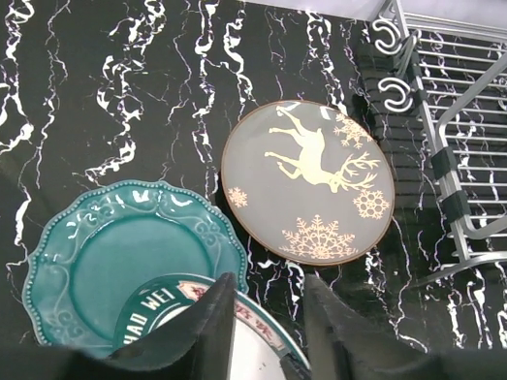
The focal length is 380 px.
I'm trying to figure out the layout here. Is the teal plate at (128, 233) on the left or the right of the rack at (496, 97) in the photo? left
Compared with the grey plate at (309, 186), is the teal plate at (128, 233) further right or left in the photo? left
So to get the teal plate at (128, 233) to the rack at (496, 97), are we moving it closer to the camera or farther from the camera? farther
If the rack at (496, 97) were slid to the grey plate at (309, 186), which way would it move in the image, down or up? down
